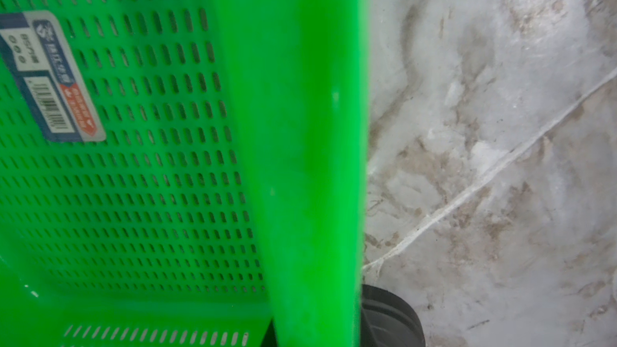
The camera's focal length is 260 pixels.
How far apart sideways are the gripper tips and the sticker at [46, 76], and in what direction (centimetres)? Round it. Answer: left 12 centimeters
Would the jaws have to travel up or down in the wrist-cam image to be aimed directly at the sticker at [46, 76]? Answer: up
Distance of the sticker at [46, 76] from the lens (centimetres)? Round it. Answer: 12 centimeters
